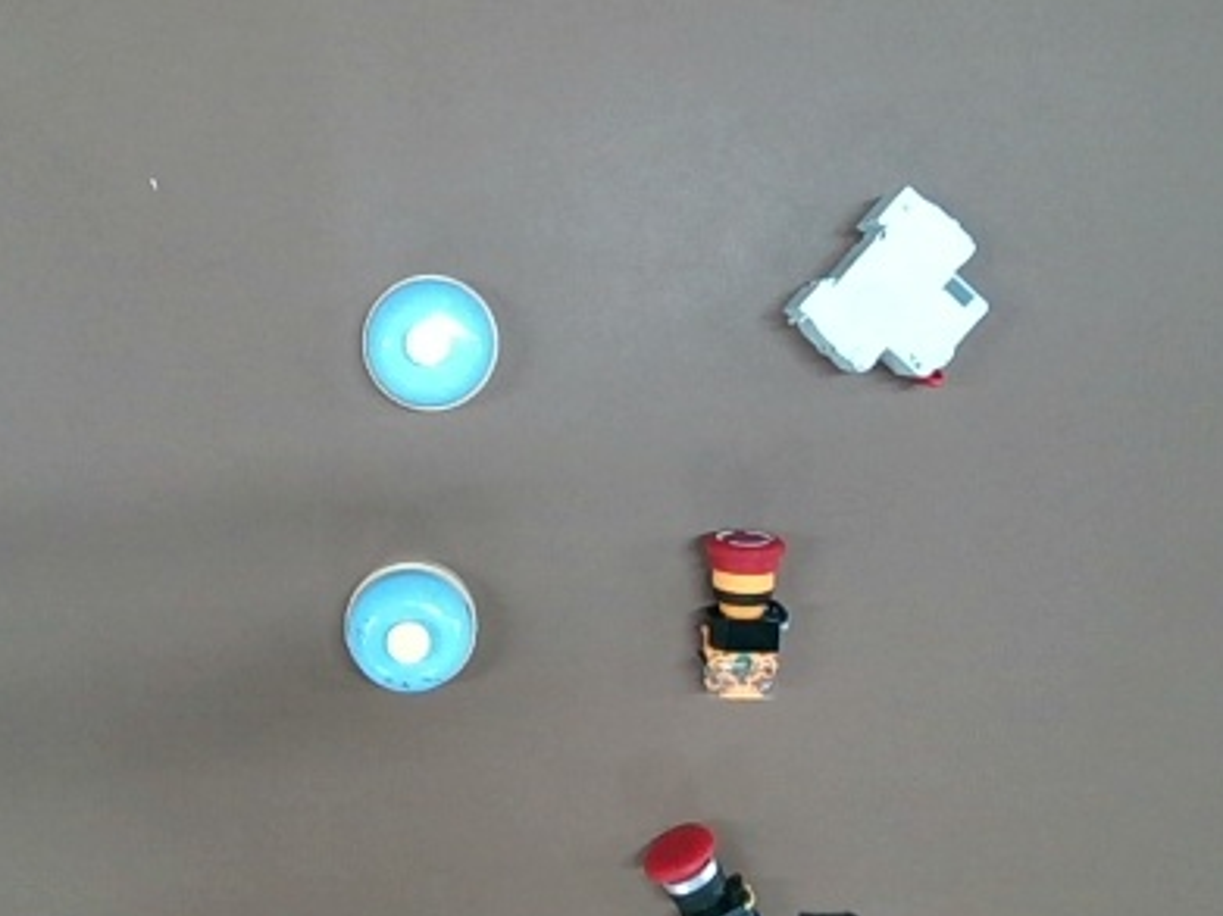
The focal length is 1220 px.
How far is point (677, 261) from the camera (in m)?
0.576
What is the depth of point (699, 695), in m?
0.604
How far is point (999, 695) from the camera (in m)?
0.605
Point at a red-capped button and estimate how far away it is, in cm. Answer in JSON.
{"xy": [683, 851], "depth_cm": 59.5}
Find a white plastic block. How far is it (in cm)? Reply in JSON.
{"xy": [899, 307], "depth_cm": 54.8}
